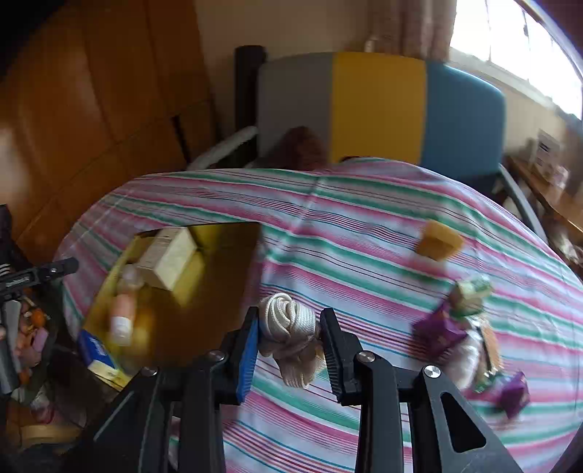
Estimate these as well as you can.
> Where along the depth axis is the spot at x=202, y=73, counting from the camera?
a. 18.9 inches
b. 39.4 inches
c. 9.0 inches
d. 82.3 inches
b
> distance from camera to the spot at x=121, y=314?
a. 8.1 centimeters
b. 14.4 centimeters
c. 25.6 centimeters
c
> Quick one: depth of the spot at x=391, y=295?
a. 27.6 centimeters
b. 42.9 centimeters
a
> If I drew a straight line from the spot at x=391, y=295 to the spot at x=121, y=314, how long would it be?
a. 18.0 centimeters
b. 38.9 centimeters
b
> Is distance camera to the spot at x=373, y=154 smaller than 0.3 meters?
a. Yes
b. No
b
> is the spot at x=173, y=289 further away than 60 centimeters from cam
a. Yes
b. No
b
